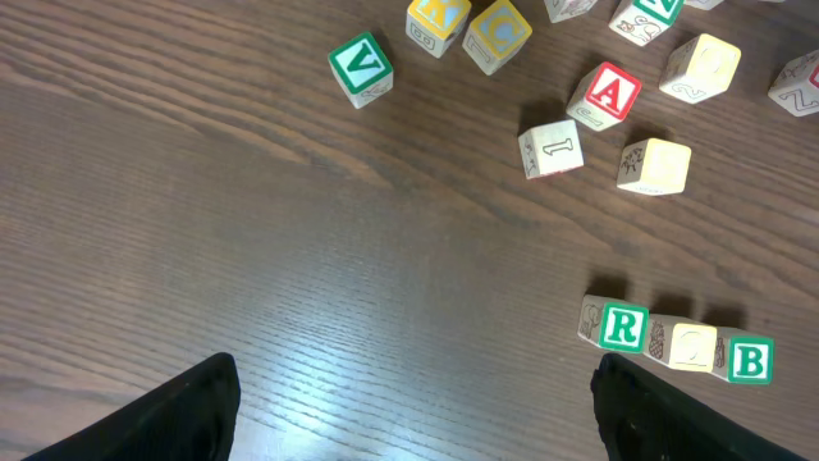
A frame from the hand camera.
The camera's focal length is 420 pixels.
Operator: To move the pale block at <795, 90> to the centre of the picture, should it be slid right or left?
a) right b) left
Robot: b
Operator: With the camera's rightward direction counted as positive, is the sideways correction the gripper needs to line up with the pale block at <795, 90> positive or negative?
a) positive b) negative
Robot: a
